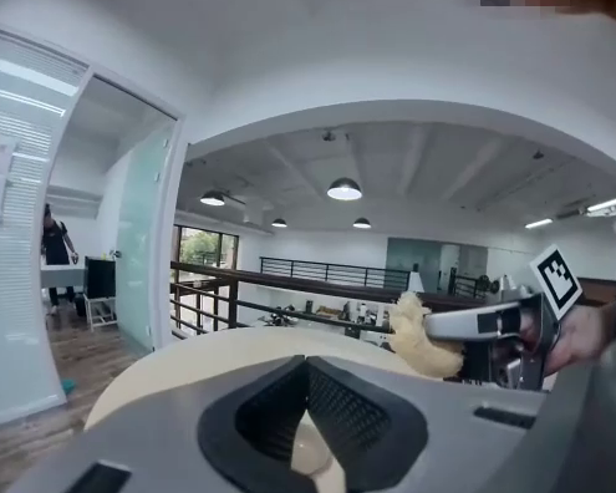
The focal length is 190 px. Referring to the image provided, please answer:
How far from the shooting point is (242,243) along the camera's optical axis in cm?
660.7

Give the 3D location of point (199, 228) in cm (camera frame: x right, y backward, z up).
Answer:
(-310.8, -496.1, 56.6)

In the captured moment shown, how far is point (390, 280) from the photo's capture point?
5954 millimetres

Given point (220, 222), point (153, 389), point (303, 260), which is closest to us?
point (153, 389)

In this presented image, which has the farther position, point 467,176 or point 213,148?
point 467,176

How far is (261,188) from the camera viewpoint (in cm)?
551.1

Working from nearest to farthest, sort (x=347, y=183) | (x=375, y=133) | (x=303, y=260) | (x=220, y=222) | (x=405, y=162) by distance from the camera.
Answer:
1. (x=347, y=183)
2. (x=375, y=133)
3. (x=405, y=162)
4. (x=220, y=222)
5. (x=303, y=260)

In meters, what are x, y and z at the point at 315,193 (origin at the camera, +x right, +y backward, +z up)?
(0.230, -5.703, 1.634)

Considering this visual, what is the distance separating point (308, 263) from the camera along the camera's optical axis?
267.34 inches

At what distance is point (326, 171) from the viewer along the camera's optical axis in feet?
14.986

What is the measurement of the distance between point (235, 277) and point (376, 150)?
3.773 metres

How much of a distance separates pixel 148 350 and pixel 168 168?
5.419ft

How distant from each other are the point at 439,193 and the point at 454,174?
1105mm

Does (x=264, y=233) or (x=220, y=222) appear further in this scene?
(x=264, y=233)

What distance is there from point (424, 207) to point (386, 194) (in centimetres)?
134.9

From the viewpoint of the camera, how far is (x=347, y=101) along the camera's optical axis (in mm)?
994

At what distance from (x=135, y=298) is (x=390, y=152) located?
4749 mm

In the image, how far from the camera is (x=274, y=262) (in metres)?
7.281

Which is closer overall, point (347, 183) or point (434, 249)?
point (347, 183)

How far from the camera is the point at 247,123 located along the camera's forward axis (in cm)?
125.7

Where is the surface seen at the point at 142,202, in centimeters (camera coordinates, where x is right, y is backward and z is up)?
(-149.0, -135.7, 43.6)

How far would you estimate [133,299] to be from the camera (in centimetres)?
135.0

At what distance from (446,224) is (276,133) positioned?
20.131 ft
